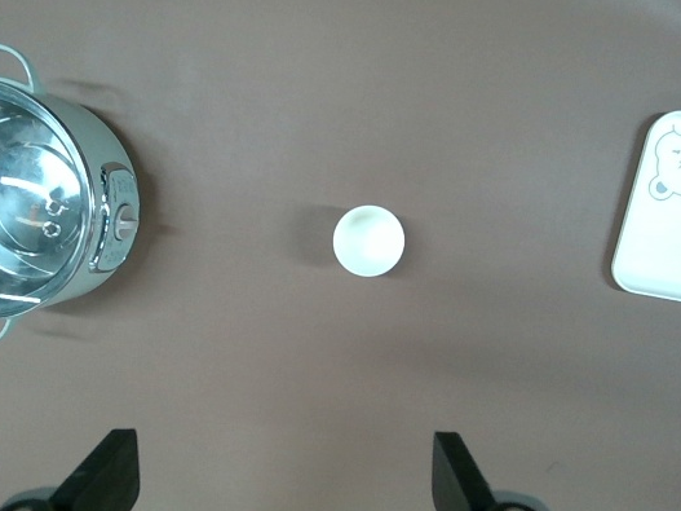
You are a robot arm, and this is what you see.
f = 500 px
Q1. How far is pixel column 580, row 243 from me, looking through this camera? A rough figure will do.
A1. The camera is 25 inches from pixel column 580, row 243.

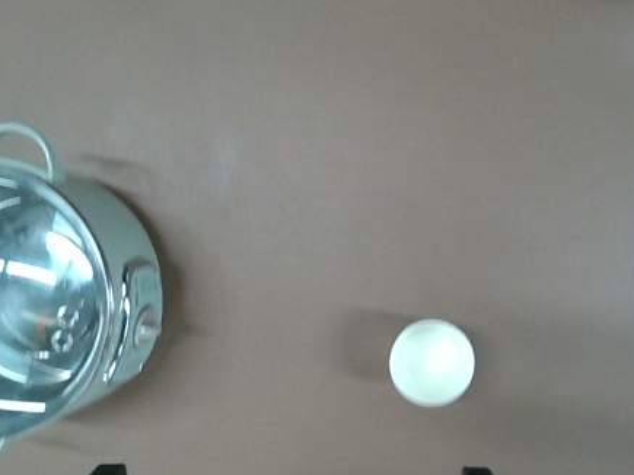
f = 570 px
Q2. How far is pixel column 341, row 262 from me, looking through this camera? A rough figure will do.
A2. The camera is 24 inches from pixel column 341, row 262.

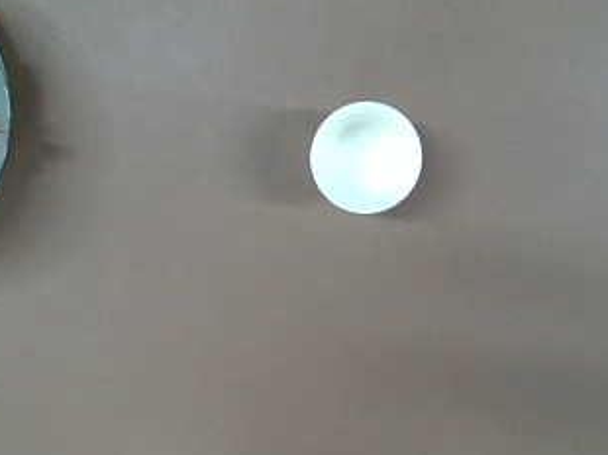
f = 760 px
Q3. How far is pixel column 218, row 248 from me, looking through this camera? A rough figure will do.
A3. The camera is 25 inches from pixel column 218, row 248.

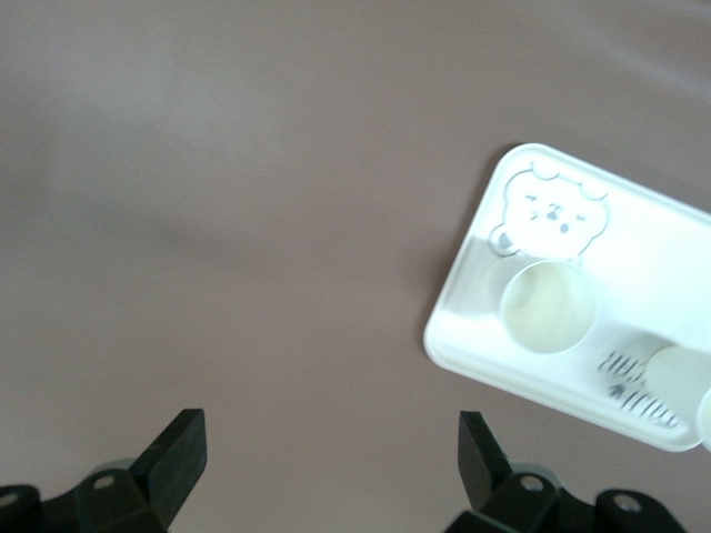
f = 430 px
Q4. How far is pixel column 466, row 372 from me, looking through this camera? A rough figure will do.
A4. The camera is 16 inches from pixel column 466, row 372.

